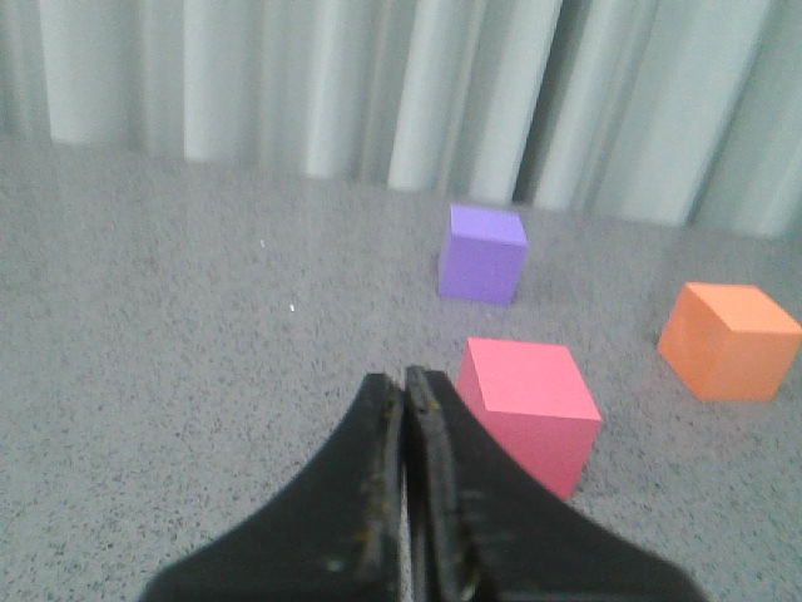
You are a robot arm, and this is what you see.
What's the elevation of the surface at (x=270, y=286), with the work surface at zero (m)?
It's 0.000 meters up.
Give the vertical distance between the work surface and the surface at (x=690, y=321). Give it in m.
It's 0.040 meters up.
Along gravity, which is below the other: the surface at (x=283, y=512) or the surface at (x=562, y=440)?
The surface at (x=562, y=440) is lower.
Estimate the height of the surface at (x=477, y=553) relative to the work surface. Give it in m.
Its height is 0.204 meters.
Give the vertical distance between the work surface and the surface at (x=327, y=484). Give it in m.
It's 0.195 meters up.
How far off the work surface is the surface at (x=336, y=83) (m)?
Its height is 0.102 meters.
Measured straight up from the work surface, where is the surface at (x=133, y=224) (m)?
It's 0.000 meters up.
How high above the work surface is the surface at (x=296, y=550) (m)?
Its height is 0.202 meters.
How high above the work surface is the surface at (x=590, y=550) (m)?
Its height is 0.205 meters.
